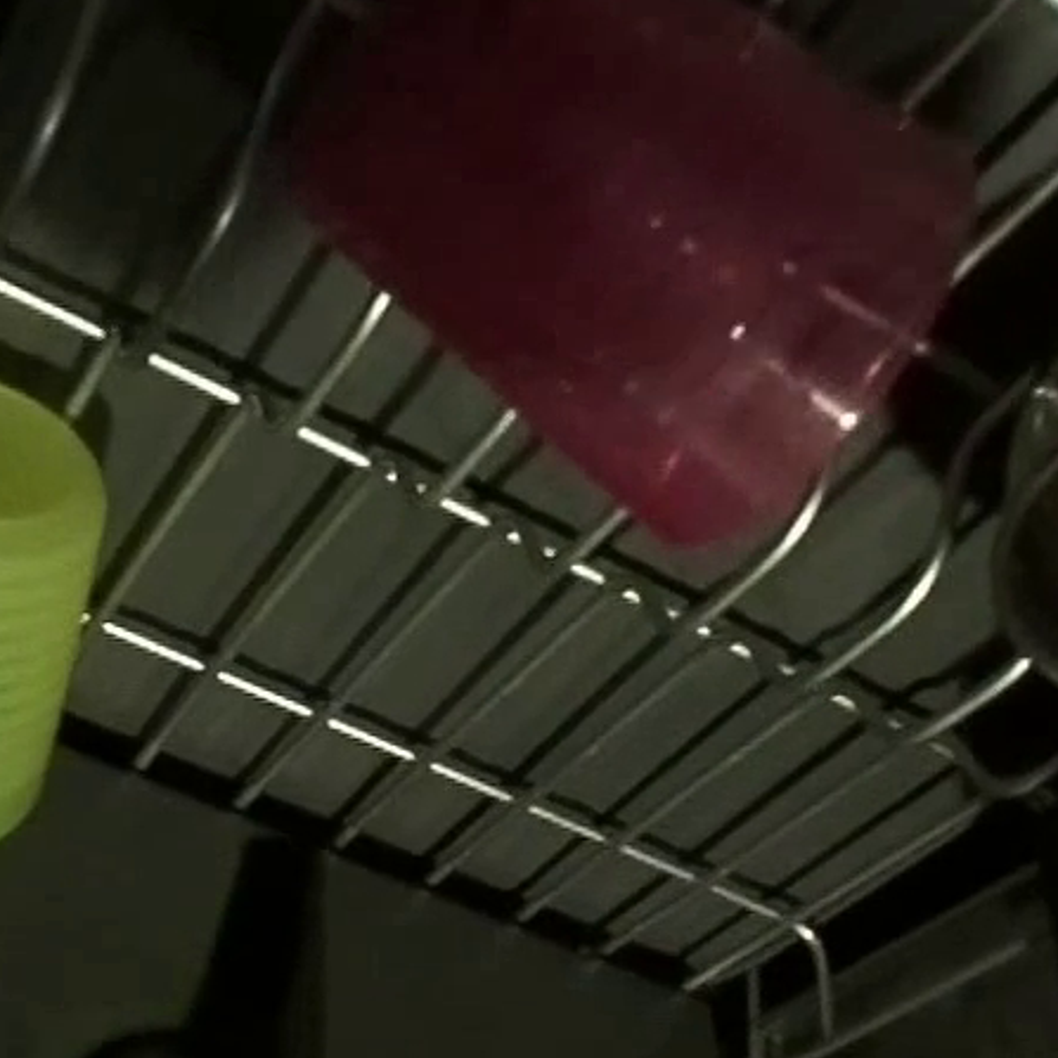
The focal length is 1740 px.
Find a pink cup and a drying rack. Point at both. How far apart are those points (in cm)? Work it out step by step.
Pink cup: pixel (659, 223), depth ≈ 23.9 cm
Drying rack: pixel (616, 732), depth ≈ 43.3 cm
Difference in the image plane ≈ 7.2 cm
Depth difference = 43.3 - 23.9 = 19.4 cm
Distance = sqrt(difference in the image plane^2 + depth difference^2) = sqrt(7.2^2 + 19.4^2) = 20.7 cm
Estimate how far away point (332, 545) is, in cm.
40.1
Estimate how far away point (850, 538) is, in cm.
39.1
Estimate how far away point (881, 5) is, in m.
0.290
